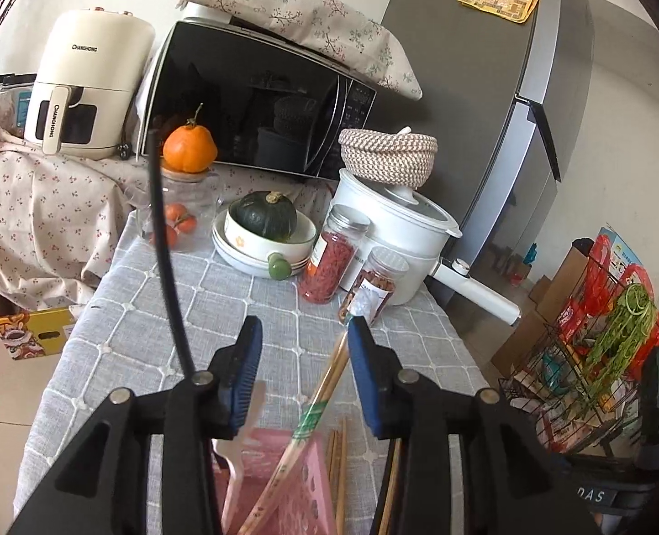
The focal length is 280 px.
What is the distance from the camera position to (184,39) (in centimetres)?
28.0

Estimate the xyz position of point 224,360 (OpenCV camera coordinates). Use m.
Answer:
(-0.034, 0.031, 0.085)

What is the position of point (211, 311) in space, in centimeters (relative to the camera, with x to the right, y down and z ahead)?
(-14.7, 5.7, 32.6)

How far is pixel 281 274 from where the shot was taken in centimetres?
36.1

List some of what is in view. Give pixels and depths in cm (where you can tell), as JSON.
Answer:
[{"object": "cream air fryer", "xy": [88, 86]}, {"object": "pink holder", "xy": [278, 492], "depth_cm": 13.4}, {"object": "white spoon", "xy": [234, 468]}]

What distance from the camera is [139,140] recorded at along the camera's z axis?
355mm

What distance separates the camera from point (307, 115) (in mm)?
496

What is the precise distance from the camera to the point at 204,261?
39.9 centimetres

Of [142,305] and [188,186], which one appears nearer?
[142,305]

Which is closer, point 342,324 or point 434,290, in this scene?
point 342,324

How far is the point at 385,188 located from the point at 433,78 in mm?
435

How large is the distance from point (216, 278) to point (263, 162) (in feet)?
0.87

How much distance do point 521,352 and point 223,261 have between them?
3.703 ft

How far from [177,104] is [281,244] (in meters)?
0.29

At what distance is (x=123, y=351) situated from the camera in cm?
22.1

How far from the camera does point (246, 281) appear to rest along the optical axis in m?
0.40

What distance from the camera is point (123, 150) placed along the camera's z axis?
0.40 metres

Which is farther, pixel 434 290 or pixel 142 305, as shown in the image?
pixel 434 290
